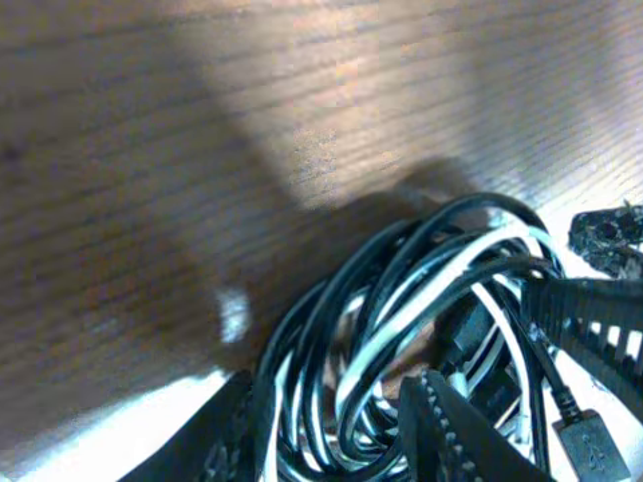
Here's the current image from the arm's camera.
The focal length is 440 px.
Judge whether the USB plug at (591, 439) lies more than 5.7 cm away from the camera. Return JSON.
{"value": true}

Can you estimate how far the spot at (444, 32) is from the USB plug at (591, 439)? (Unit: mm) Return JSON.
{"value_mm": 126}

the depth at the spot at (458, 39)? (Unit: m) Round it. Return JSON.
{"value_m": 0.13}

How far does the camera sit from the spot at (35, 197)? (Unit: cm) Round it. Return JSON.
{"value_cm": 8}

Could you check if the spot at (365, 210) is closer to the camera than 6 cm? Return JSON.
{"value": false}

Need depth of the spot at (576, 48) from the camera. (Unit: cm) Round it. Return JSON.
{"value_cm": 16}

